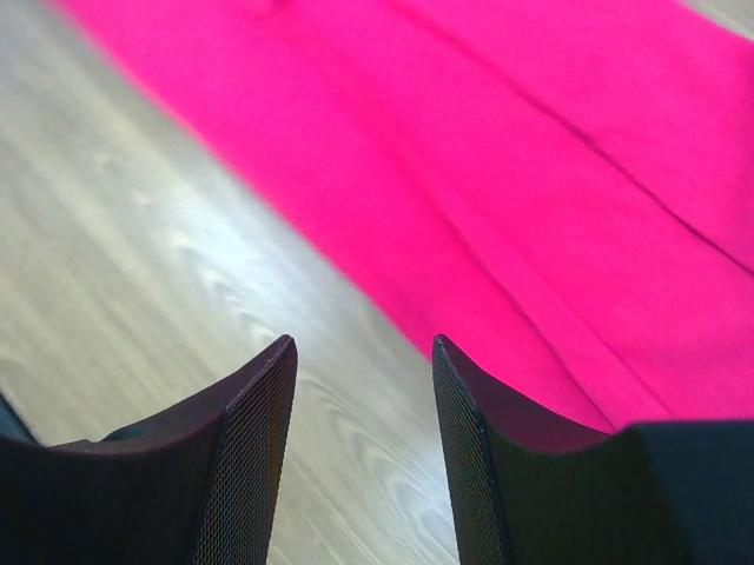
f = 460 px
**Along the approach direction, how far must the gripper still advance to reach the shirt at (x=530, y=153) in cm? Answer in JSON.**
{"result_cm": 15.4}

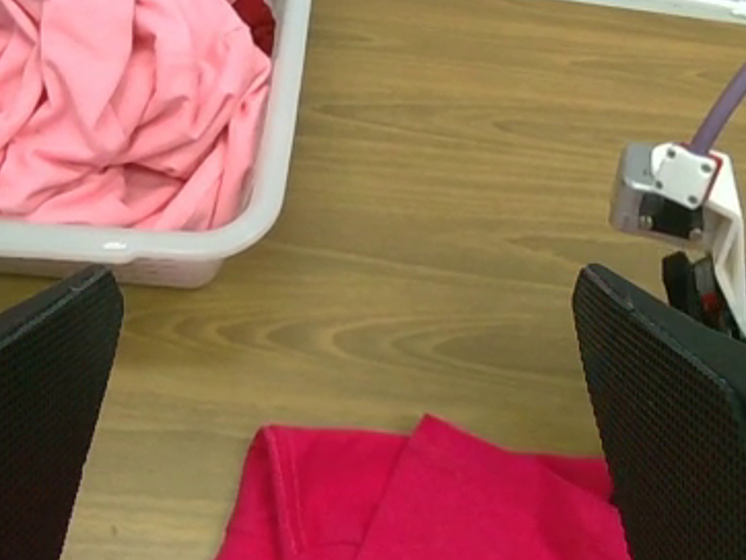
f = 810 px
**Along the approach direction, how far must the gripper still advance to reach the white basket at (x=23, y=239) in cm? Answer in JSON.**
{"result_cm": 12.0}

